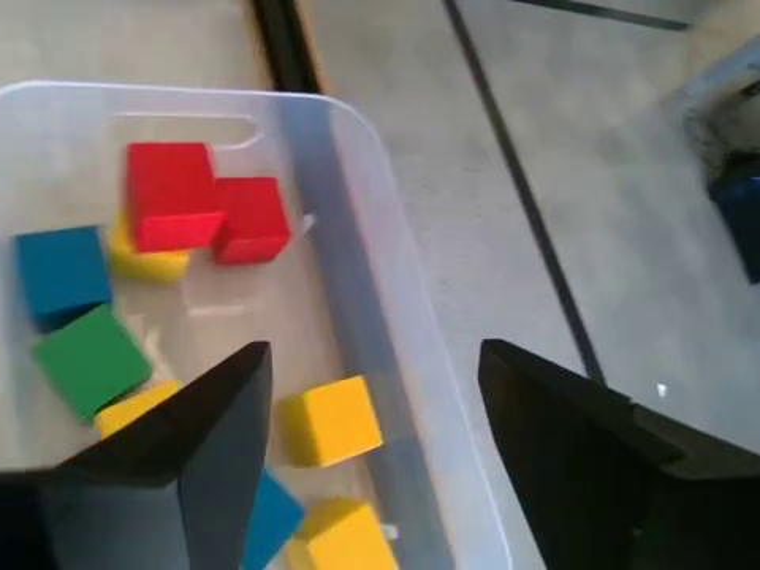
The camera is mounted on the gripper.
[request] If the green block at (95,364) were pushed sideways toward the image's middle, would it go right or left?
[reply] right
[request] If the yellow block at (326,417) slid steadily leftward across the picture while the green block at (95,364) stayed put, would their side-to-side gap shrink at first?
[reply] yes
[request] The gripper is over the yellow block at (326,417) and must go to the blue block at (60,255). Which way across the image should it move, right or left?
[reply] left
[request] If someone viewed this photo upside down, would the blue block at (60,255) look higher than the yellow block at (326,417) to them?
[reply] no
